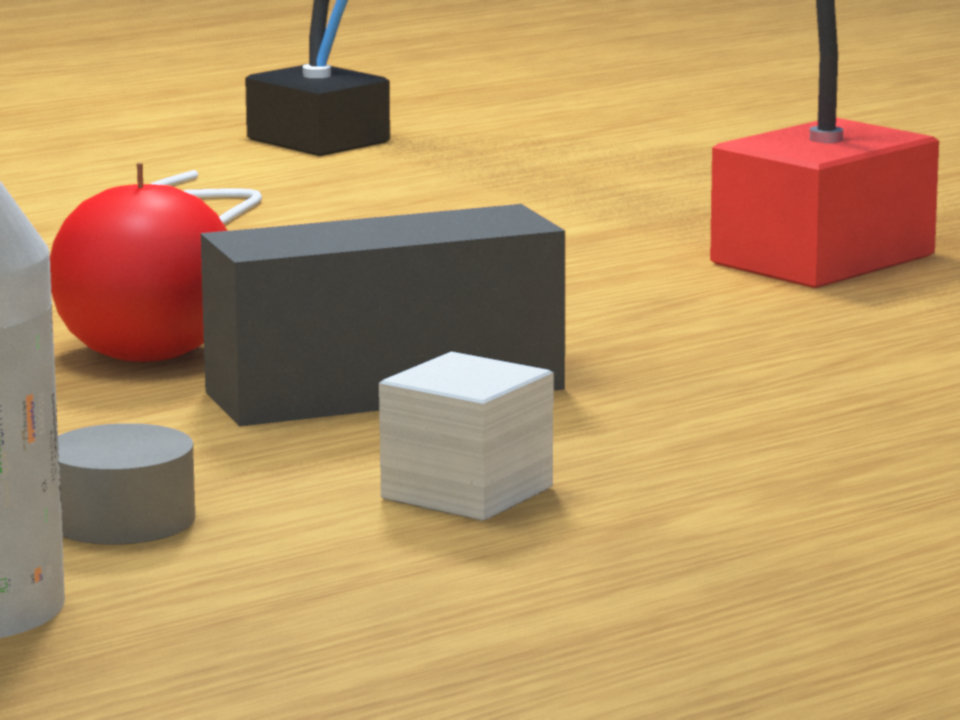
Q: Quick one: depth of pixel (93, 216) in feet?
A: approximately 4 feet
Q: Please identify which of the cube at (466, 435) and pixel (865, 713) is nearest the camera.
A: pixel (865, 713)
Q: Which one is closer up, pixel (848, 22) or the block at (375, 305)?
A: the block at (375, 305)
